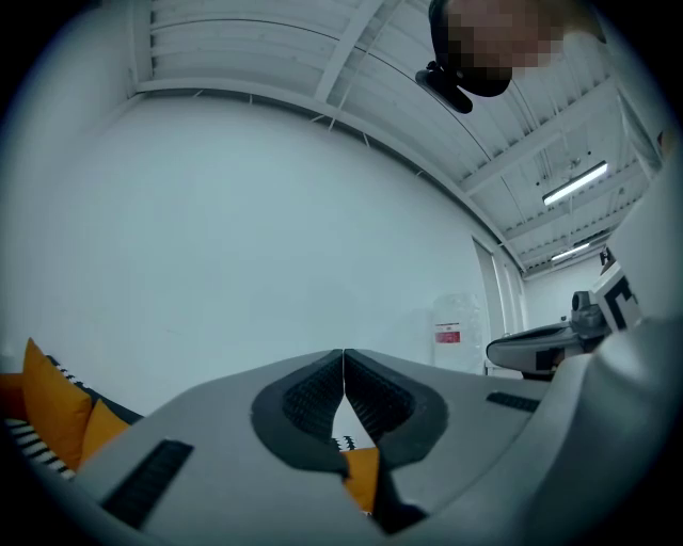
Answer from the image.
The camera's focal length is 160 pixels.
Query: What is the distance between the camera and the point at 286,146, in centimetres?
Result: 81.1 cm.
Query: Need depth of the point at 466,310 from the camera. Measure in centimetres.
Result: 64.9 cm.
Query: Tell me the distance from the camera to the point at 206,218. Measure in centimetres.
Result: 51.8 cm.
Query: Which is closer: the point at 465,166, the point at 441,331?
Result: The point at 441,331.
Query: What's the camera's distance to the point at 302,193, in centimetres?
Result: 75.2 cm.
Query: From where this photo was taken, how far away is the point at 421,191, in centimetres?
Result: 134.1 cm.
